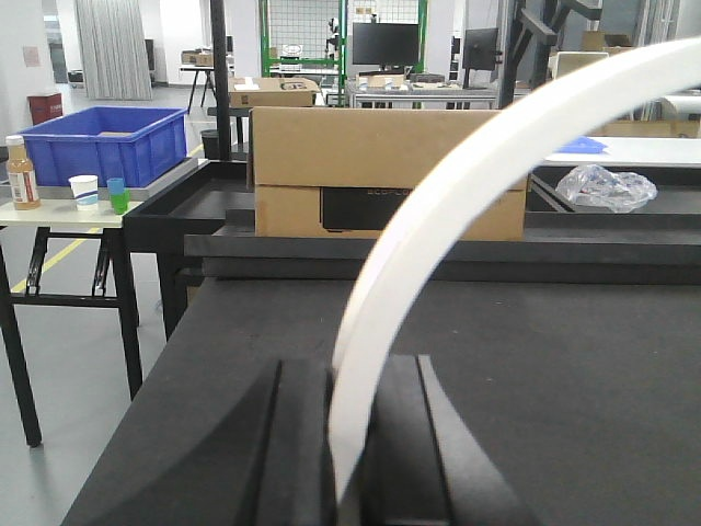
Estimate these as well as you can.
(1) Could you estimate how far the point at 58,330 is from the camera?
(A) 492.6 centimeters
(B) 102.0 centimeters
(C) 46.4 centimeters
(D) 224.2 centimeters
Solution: (D)
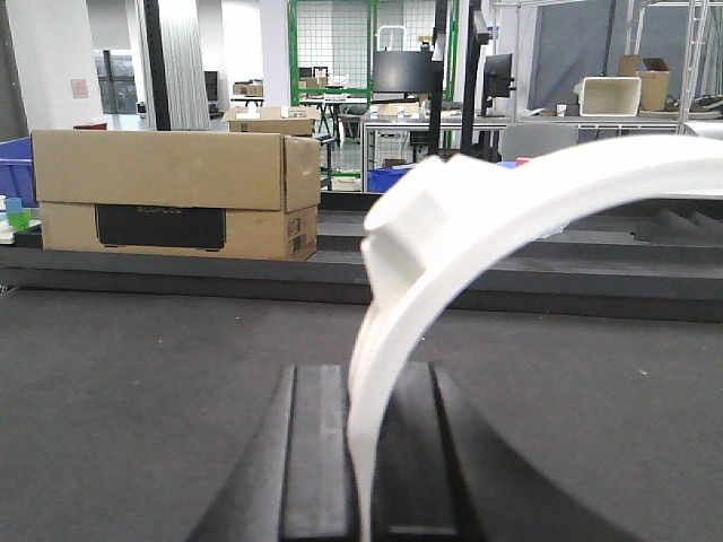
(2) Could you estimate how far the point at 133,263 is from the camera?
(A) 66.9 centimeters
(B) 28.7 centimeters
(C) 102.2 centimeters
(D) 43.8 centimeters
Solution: (C)
